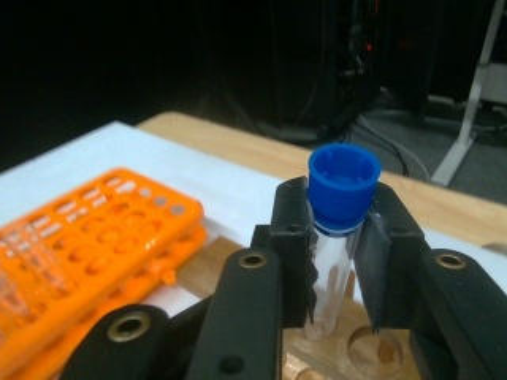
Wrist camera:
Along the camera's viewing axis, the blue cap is three inches out.
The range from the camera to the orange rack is ten inches.
